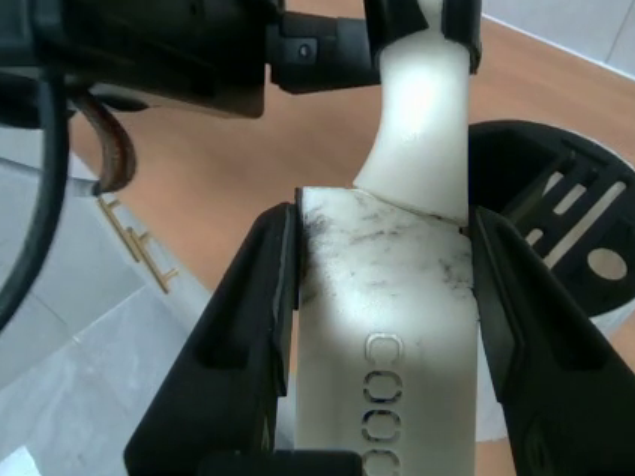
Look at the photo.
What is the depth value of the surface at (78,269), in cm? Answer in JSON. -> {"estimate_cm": 120.8}
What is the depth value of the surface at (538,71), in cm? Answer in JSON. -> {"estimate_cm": 67.8}
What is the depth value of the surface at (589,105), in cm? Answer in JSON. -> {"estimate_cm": 62.4}
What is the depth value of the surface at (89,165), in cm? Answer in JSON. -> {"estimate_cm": 62.6}
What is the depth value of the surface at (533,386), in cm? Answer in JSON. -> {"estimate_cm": 7.8}
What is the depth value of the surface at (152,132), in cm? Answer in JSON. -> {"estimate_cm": 66.0}
